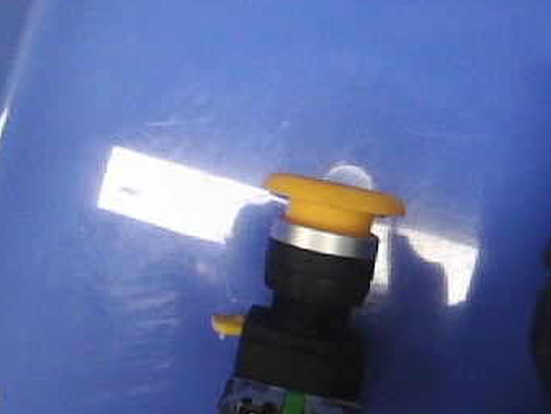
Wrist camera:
From the camera, how far is point (506, 59) in mm?
It's roughly 232 mm from the lens.
Could you work out the distance between point (406, 80) and point (207, 363) in mm?
About 101 mm apart.
Which has more distance from the camera: point (144, 170) or point (264, 371)?
Point (144, 170), I'd say.
